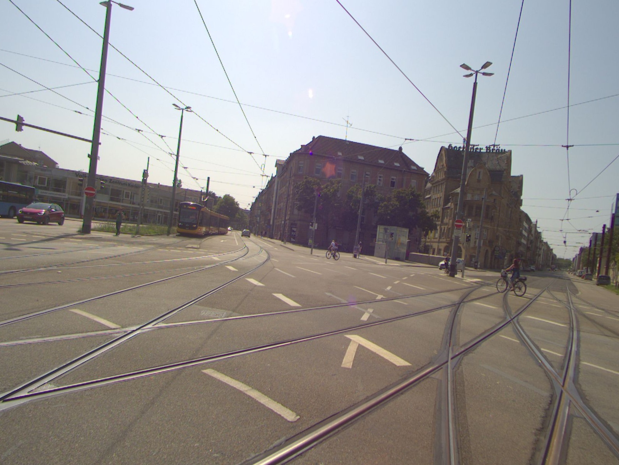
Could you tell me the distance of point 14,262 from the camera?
31.6 feet

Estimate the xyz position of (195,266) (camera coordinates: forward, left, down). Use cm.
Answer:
(1385, 408, 116)

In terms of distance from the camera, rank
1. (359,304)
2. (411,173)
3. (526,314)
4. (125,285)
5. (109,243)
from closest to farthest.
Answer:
(125,285)
(359,304)
(526,314)
(109,243)
(411,173)

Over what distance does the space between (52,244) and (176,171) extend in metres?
32.1

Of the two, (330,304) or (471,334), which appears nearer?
(471,334)

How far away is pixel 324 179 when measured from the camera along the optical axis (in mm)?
67528

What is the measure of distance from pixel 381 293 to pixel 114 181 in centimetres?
6946

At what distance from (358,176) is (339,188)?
44.6ft

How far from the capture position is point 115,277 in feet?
30.3

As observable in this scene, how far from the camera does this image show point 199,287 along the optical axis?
365 inches

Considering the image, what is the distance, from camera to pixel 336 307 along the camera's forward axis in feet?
28.8

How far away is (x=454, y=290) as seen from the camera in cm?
1707

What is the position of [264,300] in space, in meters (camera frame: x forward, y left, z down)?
(8.48, 0.99, 1.44)

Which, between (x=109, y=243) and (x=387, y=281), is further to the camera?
(x=109, y=243)

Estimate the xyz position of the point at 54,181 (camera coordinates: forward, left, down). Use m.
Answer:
(67.48, 43.54, -8.28)

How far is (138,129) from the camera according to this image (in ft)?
66.6

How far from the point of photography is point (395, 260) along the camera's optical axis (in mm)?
47674

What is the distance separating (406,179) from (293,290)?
63430 mm

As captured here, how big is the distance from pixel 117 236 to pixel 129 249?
25.8 feet

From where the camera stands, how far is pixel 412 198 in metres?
59.1

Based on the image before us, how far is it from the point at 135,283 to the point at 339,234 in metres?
60.2

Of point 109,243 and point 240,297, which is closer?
point 240,297

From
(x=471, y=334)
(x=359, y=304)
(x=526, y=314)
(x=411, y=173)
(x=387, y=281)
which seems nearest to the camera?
(x=471, y=334)
